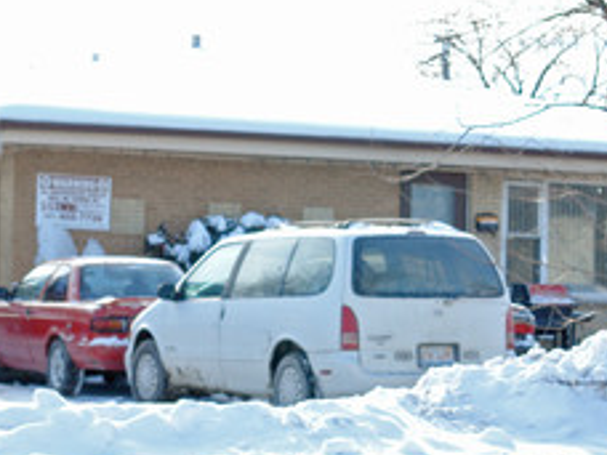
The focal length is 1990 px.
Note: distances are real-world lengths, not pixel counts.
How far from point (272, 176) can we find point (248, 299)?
11.6 m

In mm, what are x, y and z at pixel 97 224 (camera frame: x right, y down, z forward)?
(-2855, -36, 27639)

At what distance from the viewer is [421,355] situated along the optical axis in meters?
16.7

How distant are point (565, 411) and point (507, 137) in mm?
14569

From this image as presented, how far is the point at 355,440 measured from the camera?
1344cm

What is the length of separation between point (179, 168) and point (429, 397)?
13776 mm

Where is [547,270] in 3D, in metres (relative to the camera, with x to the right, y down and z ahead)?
(3.78, 0.66, 30.82)

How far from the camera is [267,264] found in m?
17.6

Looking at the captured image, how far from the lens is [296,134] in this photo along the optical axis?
28.4 metres

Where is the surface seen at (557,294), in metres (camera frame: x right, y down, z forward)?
(3.32, 0.87, 25.92)

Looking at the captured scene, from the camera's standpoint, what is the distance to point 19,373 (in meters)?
22.9

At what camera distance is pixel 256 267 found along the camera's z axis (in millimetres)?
17727

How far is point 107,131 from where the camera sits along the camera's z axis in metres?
26.6

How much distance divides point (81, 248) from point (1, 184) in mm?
1480

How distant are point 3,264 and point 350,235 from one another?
1152 cm

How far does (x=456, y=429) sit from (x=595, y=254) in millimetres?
17613

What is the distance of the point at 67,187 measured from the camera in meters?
27.4

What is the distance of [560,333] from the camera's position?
24821 millimetres
